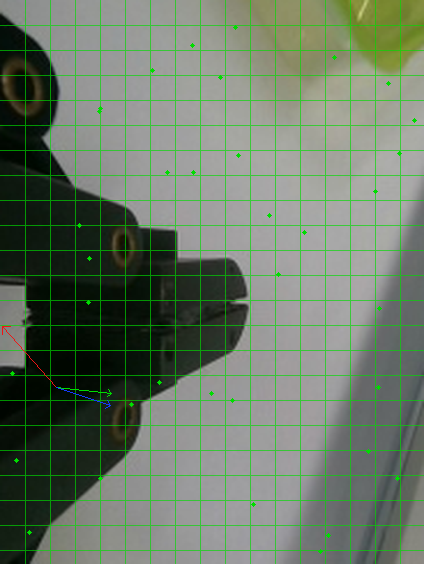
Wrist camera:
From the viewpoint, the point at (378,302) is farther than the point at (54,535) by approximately 3.3 inches.
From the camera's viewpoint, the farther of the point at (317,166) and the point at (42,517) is the point at (317,166).
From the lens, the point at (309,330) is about 8.6 inches away.
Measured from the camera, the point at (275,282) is 8.4 inches away.
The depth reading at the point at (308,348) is 8.5 inches.
